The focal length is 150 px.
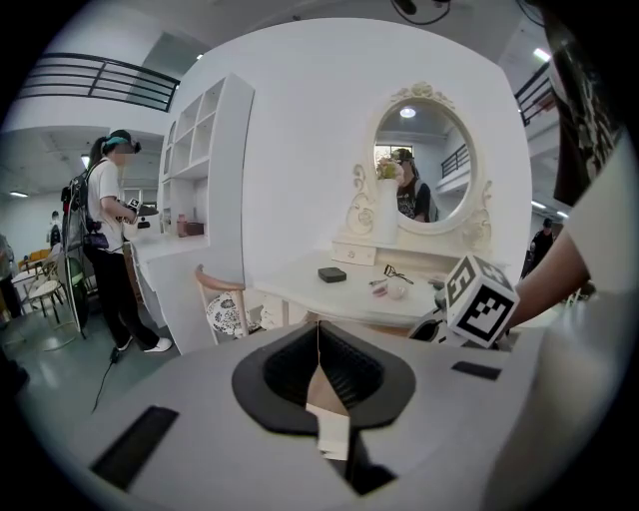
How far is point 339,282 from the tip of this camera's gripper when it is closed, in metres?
0.296

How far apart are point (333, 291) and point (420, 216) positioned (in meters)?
0.522

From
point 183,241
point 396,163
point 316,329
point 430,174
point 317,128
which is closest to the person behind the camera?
point 316,329

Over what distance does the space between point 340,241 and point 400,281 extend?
0.862 feet

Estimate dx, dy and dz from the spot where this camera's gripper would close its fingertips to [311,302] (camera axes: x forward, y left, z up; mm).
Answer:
(205, 23, -57)

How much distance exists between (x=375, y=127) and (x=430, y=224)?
480mm

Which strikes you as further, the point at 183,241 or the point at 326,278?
the point at 183,241

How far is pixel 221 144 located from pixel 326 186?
2.226ft

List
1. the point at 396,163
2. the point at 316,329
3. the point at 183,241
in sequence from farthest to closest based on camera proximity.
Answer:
the point at 183,241, the point at 396,163, the point at 316,329

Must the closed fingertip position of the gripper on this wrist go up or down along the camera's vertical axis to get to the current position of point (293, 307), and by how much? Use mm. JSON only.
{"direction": "down", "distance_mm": 103}

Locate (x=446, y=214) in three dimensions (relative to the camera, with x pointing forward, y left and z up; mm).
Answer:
(520, -552, 163)

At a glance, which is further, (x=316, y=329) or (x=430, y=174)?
(x=430, y=174)

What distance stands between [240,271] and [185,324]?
49.6 cm

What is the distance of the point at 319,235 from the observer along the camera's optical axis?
2.468 feet

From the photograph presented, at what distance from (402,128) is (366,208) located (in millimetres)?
423

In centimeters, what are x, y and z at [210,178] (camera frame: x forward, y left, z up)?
(67.5, 59.4, 40.7)

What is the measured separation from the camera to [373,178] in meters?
0.563

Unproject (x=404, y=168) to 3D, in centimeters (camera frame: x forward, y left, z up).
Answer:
(55.4, -37.8, 36.7)

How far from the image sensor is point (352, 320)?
11.49 inches

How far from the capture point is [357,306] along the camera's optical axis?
29.8cm

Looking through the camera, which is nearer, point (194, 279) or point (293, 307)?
point (293, 307)

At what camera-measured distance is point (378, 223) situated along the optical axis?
1.755 ft

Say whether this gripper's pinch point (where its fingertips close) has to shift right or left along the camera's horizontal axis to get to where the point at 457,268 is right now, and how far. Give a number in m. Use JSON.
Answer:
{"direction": "right", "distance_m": 0.177}

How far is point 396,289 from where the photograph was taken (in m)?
0.322

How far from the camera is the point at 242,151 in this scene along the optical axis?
81.9 centimetres

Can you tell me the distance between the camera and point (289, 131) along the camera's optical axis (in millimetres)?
702

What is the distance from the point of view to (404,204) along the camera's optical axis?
1.917 ft
